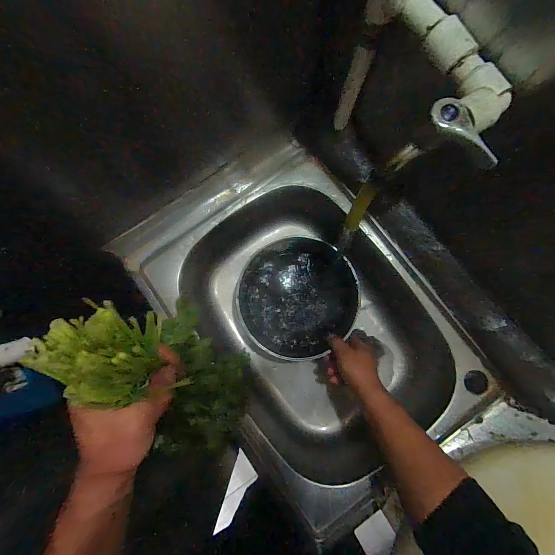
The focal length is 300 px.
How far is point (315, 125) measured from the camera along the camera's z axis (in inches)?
21.07

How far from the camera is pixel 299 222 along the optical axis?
0.754m

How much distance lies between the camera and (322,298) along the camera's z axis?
68.8 centimetres

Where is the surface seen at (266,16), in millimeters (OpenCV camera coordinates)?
(-17, -401, 437)

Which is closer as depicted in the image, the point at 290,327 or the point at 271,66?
the point at 271,66

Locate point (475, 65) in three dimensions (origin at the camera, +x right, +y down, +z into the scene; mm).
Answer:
(178, -191, 262)

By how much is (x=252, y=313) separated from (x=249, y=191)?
274 millimetres

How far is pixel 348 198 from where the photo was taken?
0.569m

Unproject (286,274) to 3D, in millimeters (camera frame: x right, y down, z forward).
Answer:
(21, -6, 691)

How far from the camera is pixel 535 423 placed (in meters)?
0.473

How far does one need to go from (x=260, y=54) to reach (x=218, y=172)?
0.202 metres

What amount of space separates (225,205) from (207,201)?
0.120ft

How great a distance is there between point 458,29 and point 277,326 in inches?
22.03

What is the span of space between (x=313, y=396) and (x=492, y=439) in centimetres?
32.1

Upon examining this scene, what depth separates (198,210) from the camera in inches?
21.65

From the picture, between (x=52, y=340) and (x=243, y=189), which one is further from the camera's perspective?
(x=243, y=189)

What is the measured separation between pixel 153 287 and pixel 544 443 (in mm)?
679

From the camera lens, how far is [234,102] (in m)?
0.500

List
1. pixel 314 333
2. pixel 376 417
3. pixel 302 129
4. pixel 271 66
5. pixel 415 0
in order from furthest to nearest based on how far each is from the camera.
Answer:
pixel 314 333
pixel 302 129
pixel 271 66
pixel 376 417
pixel 415 0

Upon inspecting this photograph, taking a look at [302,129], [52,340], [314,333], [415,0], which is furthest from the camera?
[314,333]

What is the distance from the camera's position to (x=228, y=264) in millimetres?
707

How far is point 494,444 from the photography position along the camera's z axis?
0.483 metres
